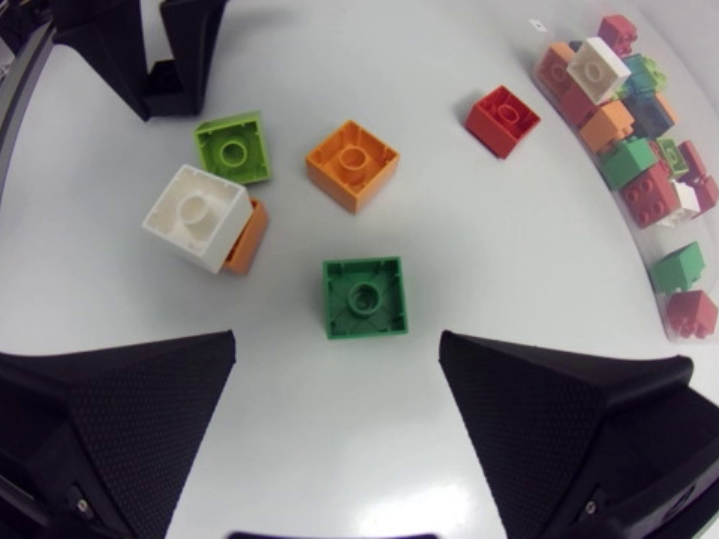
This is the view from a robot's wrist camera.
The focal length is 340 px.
Does the camera see point (129, 144) from a shorter distance than the dark green brick @ (366, 297)? True or false? False
How far back from the lens is point (478, 439)? Tell me briefly. Roughly 0.081 meters from the viewpoint.
I need to know if the red brick @ (502, 122) is closer than 0.25 meters to the camera. True or false? True
Need depth of point (288, 134) from the camera. Tell me briefly. Around 0.176 meters.
How far is the red brick @ (502, 122) located from the dark green brick @ (366, 297)? Tell me briefly. Roughly 0.124 meters.
